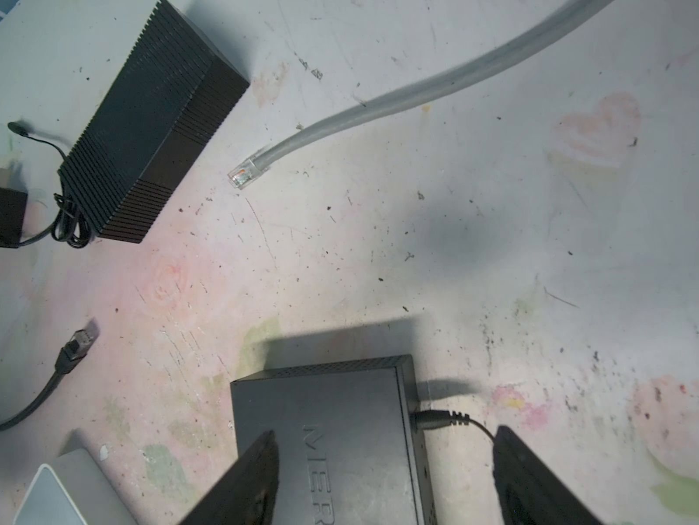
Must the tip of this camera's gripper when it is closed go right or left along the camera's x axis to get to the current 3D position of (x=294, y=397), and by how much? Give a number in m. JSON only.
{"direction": "left", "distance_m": 0.038}

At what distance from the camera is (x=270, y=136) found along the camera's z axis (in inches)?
8.16

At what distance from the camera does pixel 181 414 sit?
0.225 metres

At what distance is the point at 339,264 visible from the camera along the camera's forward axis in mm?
182

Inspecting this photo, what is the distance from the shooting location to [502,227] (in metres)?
0.148

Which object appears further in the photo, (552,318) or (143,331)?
(143,331)

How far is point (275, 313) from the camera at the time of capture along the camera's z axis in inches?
7.80

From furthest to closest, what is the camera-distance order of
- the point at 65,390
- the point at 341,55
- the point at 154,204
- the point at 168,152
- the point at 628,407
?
1. the point at 65,390
2. the point at 154,204
3. the point at 168,152
4. the point at 341,55
5. the point at 628,407

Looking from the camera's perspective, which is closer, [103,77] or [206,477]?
[206,477]

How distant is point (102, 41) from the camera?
280mm

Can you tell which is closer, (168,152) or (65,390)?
(168,152)

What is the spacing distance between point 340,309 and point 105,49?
0.291m

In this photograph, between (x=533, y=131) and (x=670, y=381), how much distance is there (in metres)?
0.127

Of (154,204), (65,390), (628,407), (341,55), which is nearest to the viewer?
(628,407)

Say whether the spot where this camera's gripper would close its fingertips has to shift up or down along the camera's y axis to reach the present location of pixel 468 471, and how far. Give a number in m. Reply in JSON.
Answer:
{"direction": "down", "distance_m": 0.050}

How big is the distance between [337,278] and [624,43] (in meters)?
0.183

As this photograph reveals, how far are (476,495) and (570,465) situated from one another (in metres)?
0.049

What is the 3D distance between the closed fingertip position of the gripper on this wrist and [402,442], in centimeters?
5.4

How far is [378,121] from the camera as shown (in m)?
0.178

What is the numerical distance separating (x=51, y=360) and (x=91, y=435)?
0.076 meters

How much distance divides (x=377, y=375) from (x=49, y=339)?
311mm

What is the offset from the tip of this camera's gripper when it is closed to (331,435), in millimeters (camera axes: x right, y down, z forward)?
(-18, 30, 59)

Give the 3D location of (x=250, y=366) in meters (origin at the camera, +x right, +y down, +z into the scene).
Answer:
(-0.065, 0.066, 0.204)

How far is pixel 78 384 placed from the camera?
0.270 m

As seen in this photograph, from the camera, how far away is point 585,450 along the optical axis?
12.7 cm

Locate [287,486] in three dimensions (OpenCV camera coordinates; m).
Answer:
(-0.033, 0.113, 0.159)

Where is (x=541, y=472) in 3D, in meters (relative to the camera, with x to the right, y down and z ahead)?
(0.048, 0.049, 0.067)
